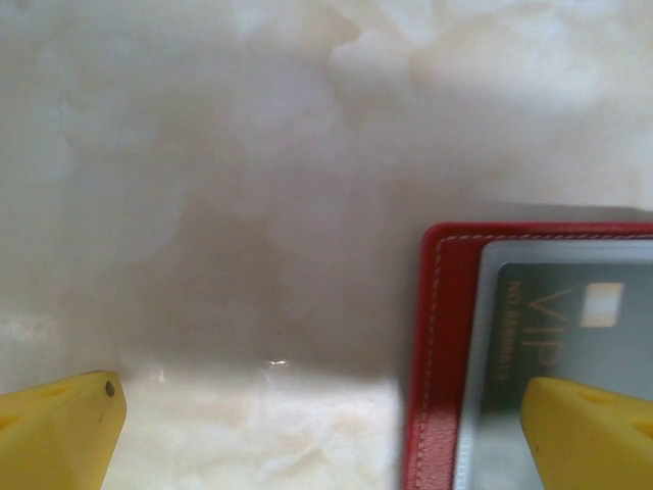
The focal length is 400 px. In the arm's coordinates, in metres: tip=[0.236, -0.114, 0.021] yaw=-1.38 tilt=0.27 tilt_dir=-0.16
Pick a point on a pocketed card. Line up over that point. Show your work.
Pocketed card: at (554, 303)
Where the gripper would land: (319, 371)
Offset right in the picture ≈ 0.055 m
Offset up in the picture ≈ 0.021 m
Picture right, in the arm's axes = (cos(yaw), sin(yaw)) = (cos(-1.38), sin(-1.38)) = (0.190, -0.982)
Picture up, in the arm's axes = (-sin(yaw), cos(yaw)) = (0.982, 0.190)
Move = offset right × picture right + offset up × picture up = 0.055 × (0.190, -0.982) + 0.021 × (0.982, 0.190) = (0.031, -0.050) m
Goal = tip + move = (0.236, -0.114) + (0.031, -0.050) = (0.267, -0.164) m
Distance to move = √(0.031² + (-0.050)²) = 0.059 m
Lined up before moving (within 0.02 m)? 0.059 ≥ 0.02, so no
